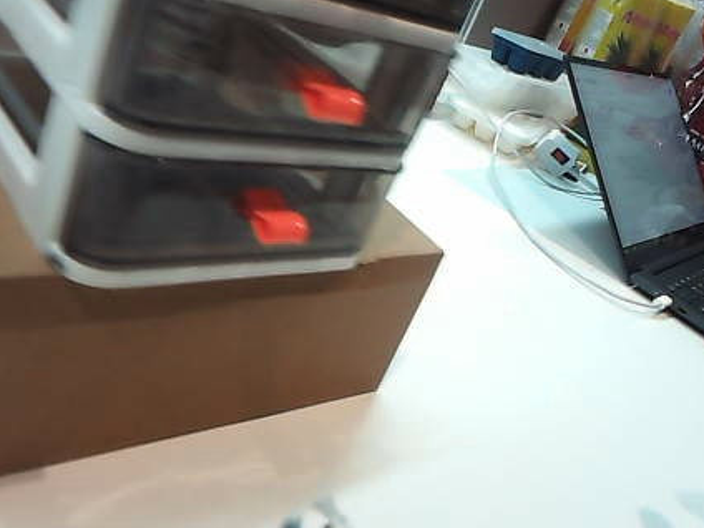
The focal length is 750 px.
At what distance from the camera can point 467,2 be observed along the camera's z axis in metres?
0.278

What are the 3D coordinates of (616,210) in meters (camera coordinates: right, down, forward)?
(0.247, -0.050, 0.694)

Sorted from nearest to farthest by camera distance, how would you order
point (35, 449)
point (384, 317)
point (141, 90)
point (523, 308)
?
1. point (141, 90)
2. point (35, 449)
3. point (384, 317)
4. point (523, 308)

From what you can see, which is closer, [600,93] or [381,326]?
[381,326]

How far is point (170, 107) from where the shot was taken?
0.754 feet

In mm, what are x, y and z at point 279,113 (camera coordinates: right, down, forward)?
(-25, -51, 258)

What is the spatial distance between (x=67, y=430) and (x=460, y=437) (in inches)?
7.93

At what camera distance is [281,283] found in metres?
0.316

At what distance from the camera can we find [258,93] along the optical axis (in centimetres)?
24.6

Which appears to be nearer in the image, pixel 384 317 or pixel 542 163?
pixel 384 317

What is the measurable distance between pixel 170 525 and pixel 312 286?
110 mm

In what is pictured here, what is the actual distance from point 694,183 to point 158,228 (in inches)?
30.52

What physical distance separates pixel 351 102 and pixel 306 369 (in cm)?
14.4

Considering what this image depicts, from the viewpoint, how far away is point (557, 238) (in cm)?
72.0

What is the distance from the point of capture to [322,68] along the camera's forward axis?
25.5cm

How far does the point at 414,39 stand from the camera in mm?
271

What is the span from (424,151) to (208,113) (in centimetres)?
57.0

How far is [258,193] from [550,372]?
29.4 cm

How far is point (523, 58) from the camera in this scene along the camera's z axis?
0.901m

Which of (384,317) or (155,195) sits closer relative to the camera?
(155,195)

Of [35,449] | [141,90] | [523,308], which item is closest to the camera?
[141,90]

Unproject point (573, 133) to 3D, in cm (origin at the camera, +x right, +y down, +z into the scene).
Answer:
(28.0, -16.5, 93.8)

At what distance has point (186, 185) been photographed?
25.3 centimetres
